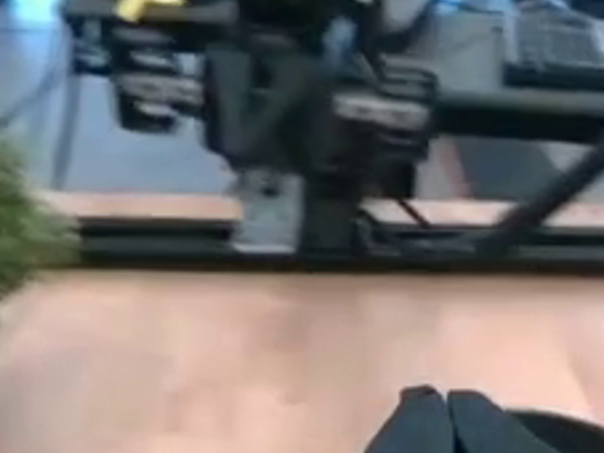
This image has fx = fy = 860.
Q: Which is nearer to us in this shot, the spot at (317,342) or the spot at (355,417)?
A: The spot at (355,417) is the nearer one.
Q: Which is nearer to us in this shot, the spot at (25,238) or the spot at (216,329)?
A: The spot at (25,238) is the nearer one.
Q: Which is nearer to us in this shot, the spot at (557,318) or the spot at (272,222)?
A: The spot at (557,318) is the nearer one.
Q: Looking at this photo, what's the depth of the spot at (99,310) in mm?
A: Depth: 687 mm.
Q: Measure the spot at (216,329) to the spot at (355,417), straight line. [mm]
A: Around 152 mm, point to point.
Q: What distance separates the spot at (557,318) from the spot at (25,238) in mm?
A: Best guess: 411 mm.
